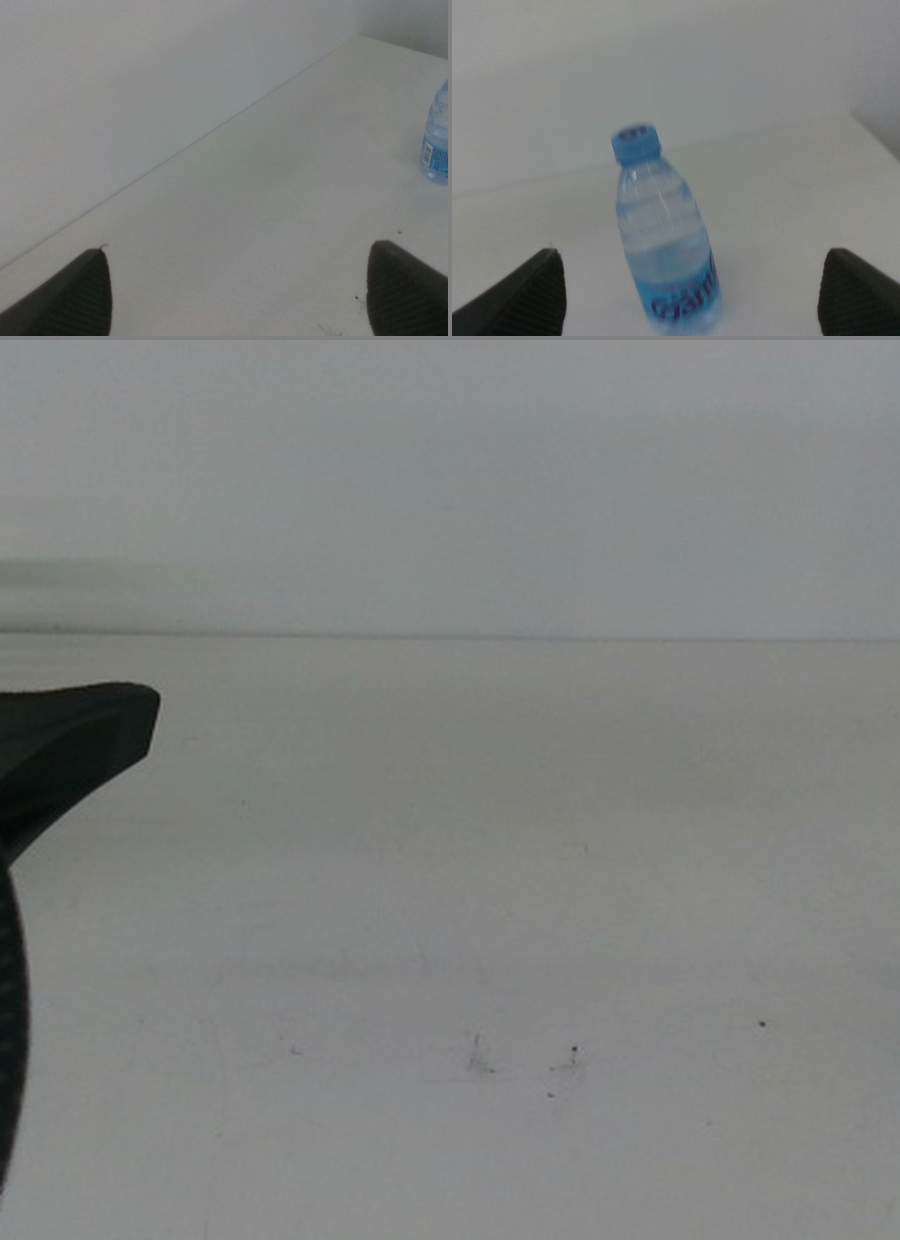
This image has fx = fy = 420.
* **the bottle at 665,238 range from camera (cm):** 29.2
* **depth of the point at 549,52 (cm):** 58.5
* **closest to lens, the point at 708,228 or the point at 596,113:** point at 708,228
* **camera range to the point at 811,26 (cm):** 58.0
